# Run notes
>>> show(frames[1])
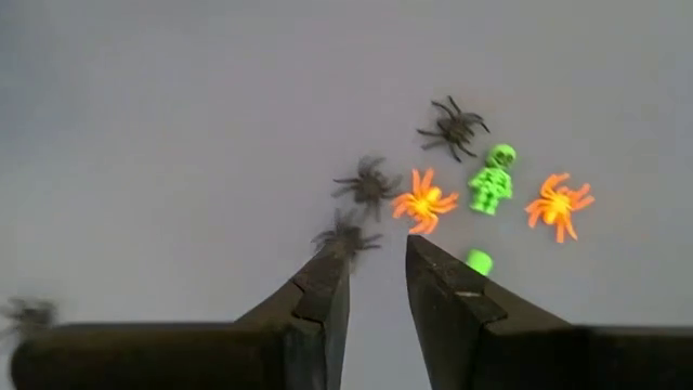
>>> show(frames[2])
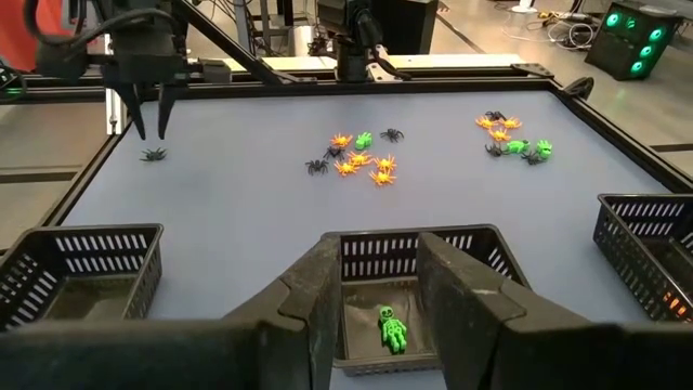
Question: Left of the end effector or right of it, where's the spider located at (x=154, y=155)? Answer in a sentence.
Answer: In this image, the spider located at (x=154, y=155) sits on the gripper's left.

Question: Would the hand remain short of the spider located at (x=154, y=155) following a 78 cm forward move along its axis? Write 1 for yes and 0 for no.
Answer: 0

